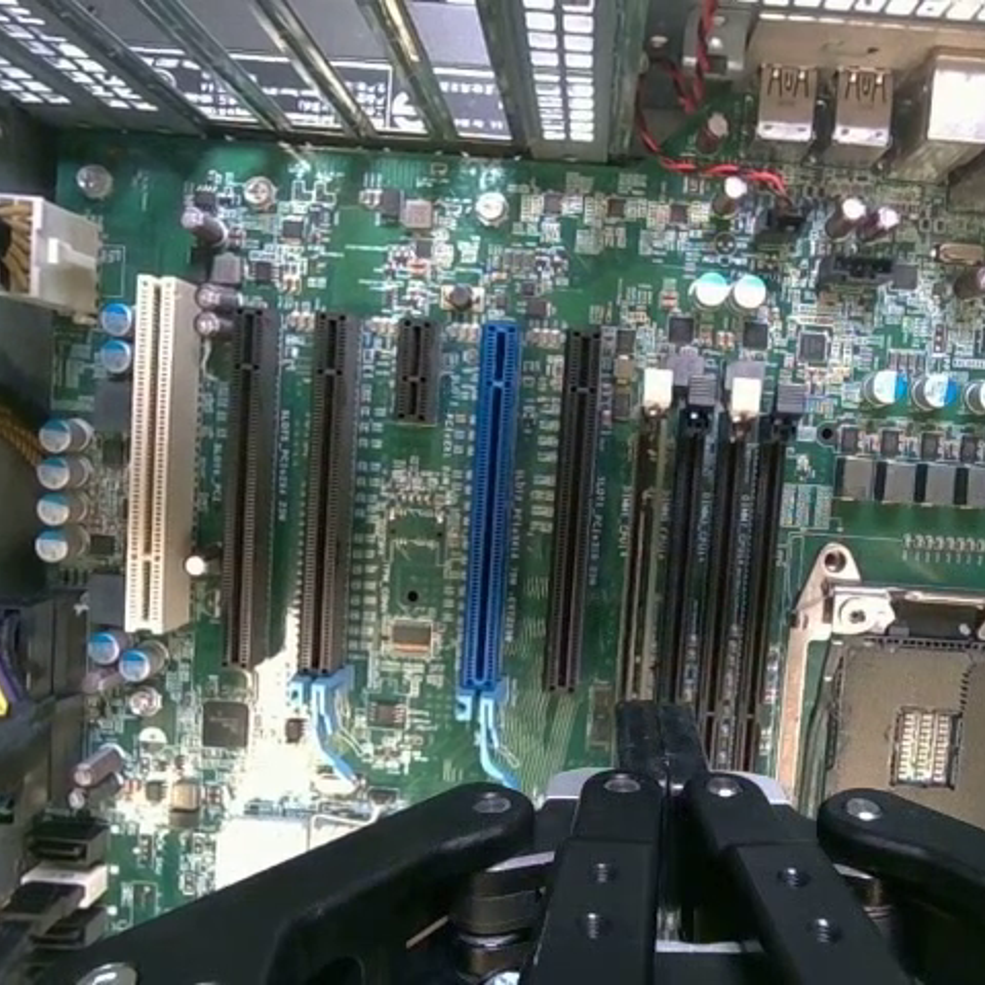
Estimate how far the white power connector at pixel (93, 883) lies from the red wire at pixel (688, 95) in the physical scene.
24.3 cm
